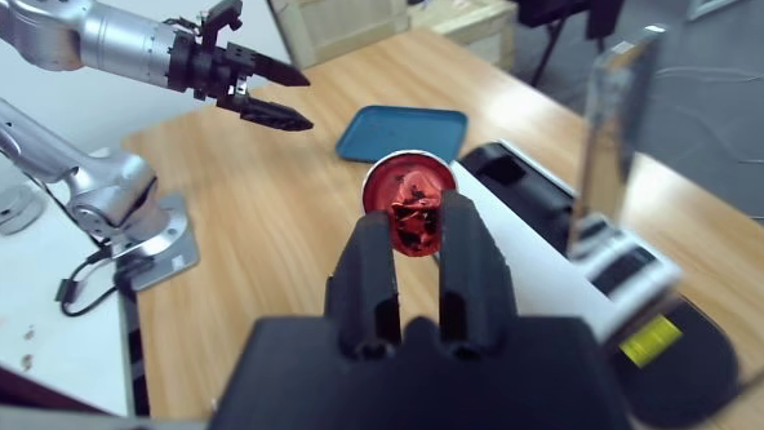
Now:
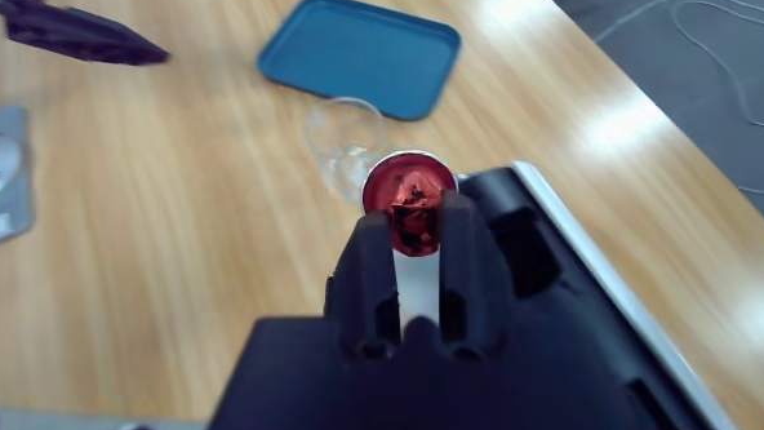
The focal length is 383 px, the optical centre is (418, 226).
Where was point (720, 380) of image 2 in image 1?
[696, 298]
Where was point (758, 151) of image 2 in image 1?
[753, 184]
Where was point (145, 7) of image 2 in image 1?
[255, 129]
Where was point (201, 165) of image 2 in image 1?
[307, 213]
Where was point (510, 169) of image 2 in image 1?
[500, 142]
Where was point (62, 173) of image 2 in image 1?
[215, 229]
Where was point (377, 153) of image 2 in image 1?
hidden
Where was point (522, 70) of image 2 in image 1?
[513, 129]
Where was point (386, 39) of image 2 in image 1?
[417, 125]
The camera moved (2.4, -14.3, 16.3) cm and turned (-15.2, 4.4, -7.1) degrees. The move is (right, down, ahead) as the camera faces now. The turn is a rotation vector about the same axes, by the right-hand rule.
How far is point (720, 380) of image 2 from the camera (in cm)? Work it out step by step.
In image 1: (696, 298)
Lens distortion: small
With the camera's turn undone = (696, 298) rotated by (15.2, -4.4, 7.1) degrees = (643, 224)
Disparity in y = 224 - 380 = -156 px
Pixels from centre = 224 - 226 = -2 px
Depth = (focal length * move down - pixels from centre * move ahead) / disparity = (383 * (-14.3) - (-2) * 16.3) / (-156) = (-5476.9 - (-32.6)) / (-156) = -5444.3 / (-156) = 34.9 cm
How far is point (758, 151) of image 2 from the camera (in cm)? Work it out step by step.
In image 1: (753, 184)
Lens distortion: small
With the camera's turn undone = (753, 184) rotated by (15.2, -4.4, 7.1) degrees = (728, 123)
Disparity in x = 728 - 758 = -30 px
Pixels from centre = 728 - 418 = 310 px
Depth = (focal length * move right - pixels from centre * move ahead) / disparity = (383 * 2.4 - 310 * 16.3) / (-30) = (919.2 - 5053) / (-30) = -4133.8 / (-30) = 137.8 cm
